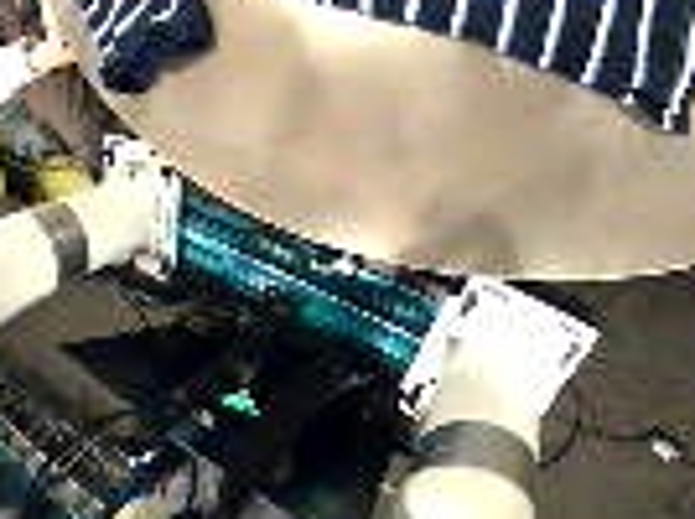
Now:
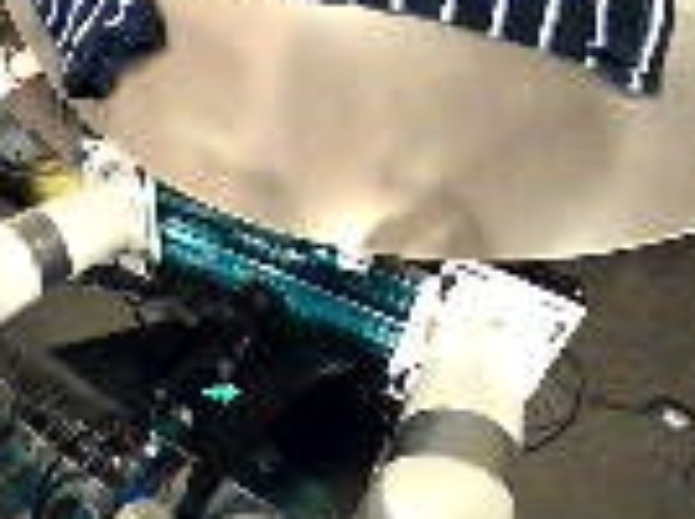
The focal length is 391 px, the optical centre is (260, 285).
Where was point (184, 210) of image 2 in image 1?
[209, 214]
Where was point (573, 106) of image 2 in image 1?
[604, 139]
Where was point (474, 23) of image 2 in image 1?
[525, 53]
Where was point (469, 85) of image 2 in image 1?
[506, 111]
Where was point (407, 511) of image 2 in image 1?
[431, 517]
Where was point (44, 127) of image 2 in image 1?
[60, 120]
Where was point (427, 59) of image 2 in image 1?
[468, 82]
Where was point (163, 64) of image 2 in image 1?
[206, 64]
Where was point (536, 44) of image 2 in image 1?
[580, 78]
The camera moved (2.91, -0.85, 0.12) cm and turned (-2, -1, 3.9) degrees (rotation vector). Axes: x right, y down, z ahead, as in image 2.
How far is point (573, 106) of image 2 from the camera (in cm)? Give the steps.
Match in image 1: (604, 139)
Lens distortion: too large to triangulate
Depth ≈ 17.1 cm
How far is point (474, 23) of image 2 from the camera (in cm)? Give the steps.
Match in image 1: (525, 53)
Lens distortion: too large to triangulate
Depth ≈ 17.5 cm
